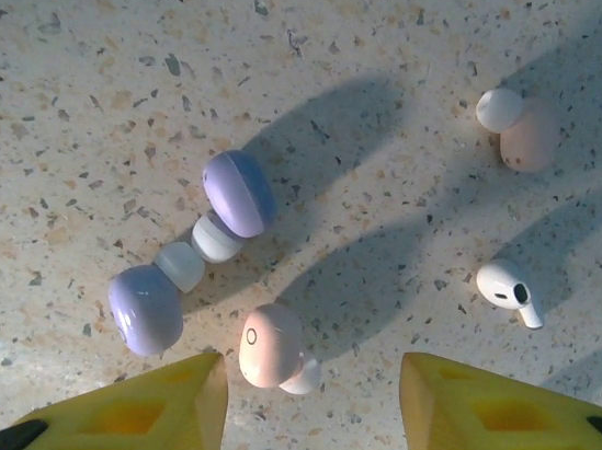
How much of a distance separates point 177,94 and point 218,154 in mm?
20

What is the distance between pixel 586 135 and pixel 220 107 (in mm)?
118

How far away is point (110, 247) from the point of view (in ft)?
0.35

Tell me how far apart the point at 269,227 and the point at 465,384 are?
0.06 meters

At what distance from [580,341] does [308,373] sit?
101mm

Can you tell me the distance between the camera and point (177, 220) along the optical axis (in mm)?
109

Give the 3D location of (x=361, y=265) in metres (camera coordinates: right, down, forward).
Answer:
(0.017, 0.012, 0.124)

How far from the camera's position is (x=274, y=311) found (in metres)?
0.11

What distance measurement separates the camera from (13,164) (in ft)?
0.32

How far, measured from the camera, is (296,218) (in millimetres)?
117

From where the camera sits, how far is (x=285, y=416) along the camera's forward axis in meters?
0.12

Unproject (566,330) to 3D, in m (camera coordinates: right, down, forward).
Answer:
(0.092, 0.037, 0.147)

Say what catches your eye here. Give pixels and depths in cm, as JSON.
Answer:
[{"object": "pale pink earbud", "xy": [523, 135], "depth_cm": 11.7}, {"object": "white earbud", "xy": [507, 287], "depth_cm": 12.1}, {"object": "speckled table", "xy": [394, 16], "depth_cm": 11.6}]

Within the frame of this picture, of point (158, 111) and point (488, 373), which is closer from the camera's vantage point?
point (488, 373)

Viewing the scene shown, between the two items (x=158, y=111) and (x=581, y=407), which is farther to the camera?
(x=158, y=111)

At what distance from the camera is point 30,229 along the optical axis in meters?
0.10

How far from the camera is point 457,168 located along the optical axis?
127 mm

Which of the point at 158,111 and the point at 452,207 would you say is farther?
the point at 452,207
